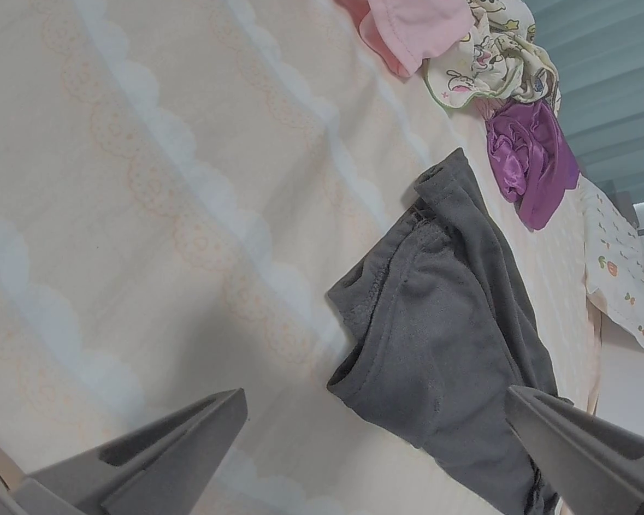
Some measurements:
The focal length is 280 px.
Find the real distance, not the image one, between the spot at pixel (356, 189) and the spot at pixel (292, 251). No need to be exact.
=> Just about 60 mm.
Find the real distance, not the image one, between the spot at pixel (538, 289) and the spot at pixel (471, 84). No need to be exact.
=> Just about 295 mm.
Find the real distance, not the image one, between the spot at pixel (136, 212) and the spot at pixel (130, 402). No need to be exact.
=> Just about 66 mm.
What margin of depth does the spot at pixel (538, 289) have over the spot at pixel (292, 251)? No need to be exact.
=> 198 mm behind.
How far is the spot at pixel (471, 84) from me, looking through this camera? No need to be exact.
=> That's 249 mm.
